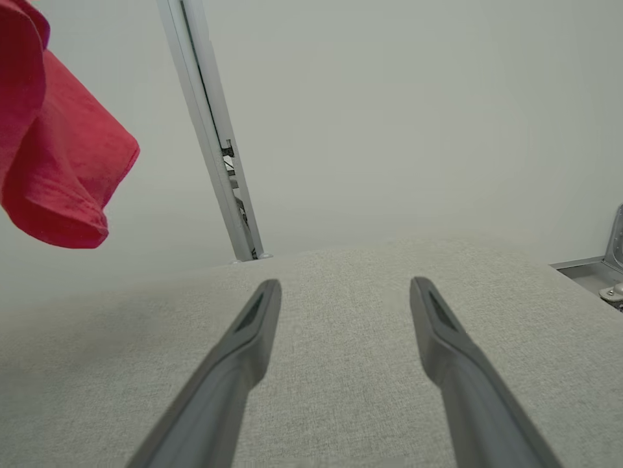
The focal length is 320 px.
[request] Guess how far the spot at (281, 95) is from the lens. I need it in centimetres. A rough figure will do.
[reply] Around 65 centimetres
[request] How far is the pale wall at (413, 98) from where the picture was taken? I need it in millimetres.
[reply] Around 656 millimetres
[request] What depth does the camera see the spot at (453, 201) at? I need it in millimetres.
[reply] Around 742 millimetres
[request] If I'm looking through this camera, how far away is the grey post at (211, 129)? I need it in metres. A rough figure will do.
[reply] Around 0.67 metres
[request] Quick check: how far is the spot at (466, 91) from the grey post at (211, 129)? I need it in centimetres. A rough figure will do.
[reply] Around 52 centimetres
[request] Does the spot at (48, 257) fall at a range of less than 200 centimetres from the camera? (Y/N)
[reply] Y
